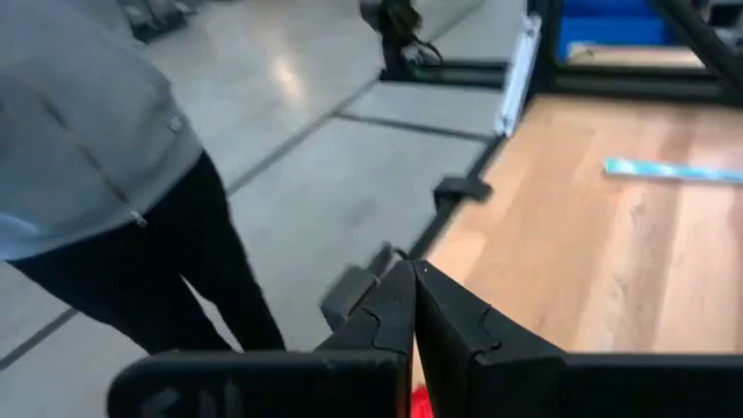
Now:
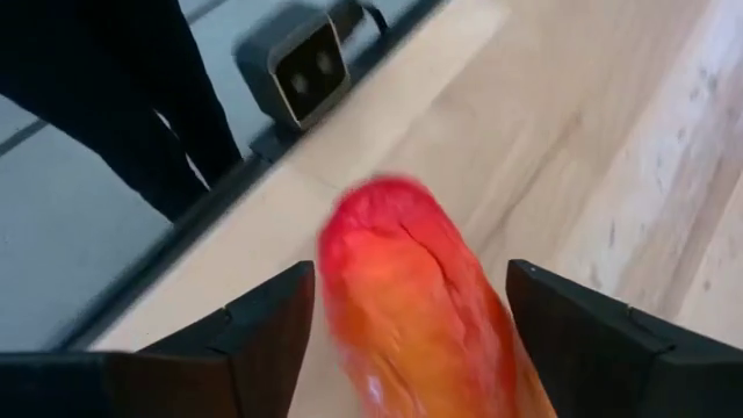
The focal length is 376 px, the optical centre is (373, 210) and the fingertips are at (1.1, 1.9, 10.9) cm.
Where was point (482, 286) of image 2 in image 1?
out of view
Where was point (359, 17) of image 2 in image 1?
[389, 259]
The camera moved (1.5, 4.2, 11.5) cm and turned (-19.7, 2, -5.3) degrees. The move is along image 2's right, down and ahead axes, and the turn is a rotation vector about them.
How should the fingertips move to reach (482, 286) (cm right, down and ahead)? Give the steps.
Match in image 1: out of view, so can't triangulate
Depth by eye ≈ 10.5 cm
Right of the camera = (x − centre x) × depth ÷ focal length = (482 − 373) × 10.5 ÷ 376 = 3.0 cm
Down from the camera = (y − centre y) × depth ÷ focal length = (286 − 210) × 10.5 ÷ 376 = 2.1 cm
Offset = (right, down, depth) − fingertips = (3.0, 2.1, 10.5) − (1.1, 1.9, 10.9) = (1.9, 0.2, -0.4) cm
If I closed now, would that point be between the fingertips? maybe
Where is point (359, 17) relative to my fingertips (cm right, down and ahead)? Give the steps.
Match in image 1: (389, 259)
Lens distortion: small
Without the rotation = (389, 259) rotated by (19.7, -2, 5.3) degrees = (377, 129)
Shift in y = 129 − 17 = 112 px
Pixels from centre = 129 − 210 = -81 px
Depth = (focal length × move down − pixels from centre × move ahead) ÷ shift = (376 × 4.2 − (-81) × 11.5) ÷ 112 = (1579.2 − (-931.5)) ÷ 112 = 2510.7 ÷ 112 = 22.4 cm
Right of the camera = (x − centre x) × depth ÷ focal length = (359 − 373) × 22.4 ÷ 376 = -0.8 cm
Down from the camera = (y − centre y) × depth ÷ focal length = (17 − 210) × 22.4 ÷ 376 = -11.5 cm
Offset = (right, down, depth) − fingertips = (-0.8, -11.5, 22.4) − (1.1, 1.9, 10.9) = (-1.9, -13.4, 11.5) cm
If I closed now, would that point be between the fingertips? no
